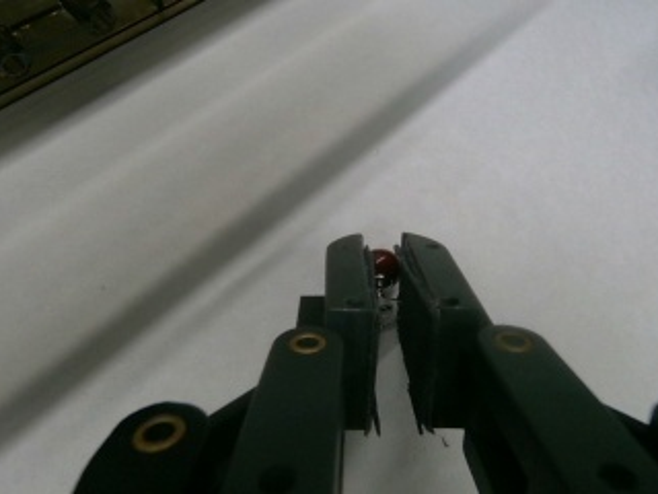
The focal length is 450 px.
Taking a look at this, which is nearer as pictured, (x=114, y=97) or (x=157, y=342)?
(x=157, y=342)

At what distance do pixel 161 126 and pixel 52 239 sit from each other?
0.044m

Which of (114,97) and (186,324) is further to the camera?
(114,97)

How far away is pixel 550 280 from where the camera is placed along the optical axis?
119mm

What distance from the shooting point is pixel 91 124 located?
0.439ft

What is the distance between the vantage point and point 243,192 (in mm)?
126

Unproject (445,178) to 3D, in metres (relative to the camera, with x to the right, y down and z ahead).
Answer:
(0.034, -0.020, 0.132)

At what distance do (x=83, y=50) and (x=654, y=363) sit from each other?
184 millimetres

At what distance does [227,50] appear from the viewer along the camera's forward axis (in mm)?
149

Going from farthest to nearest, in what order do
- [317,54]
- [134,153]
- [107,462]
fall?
[317,54] → [134,153] → [107,462]

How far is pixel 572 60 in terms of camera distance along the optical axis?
0.156 m

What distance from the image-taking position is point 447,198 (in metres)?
0.129

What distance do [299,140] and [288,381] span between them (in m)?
0.088

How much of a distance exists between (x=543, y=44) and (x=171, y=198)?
0.139 metres

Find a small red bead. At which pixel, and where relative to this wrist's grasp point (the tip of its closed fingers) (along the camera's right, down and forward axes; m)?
(387, 266), offset (0.001, -0.003, -0.019)

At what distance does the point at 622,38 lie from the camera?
162 mm

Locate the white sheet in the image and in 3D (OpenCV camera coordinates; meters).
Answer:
(622,155), at (0.093, -0.029, 0.139)

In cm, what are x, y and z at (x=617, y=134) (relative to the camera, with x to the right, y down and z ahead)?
(9.4, -3.6, 14.2)

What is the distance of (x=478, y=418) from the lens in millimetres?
71
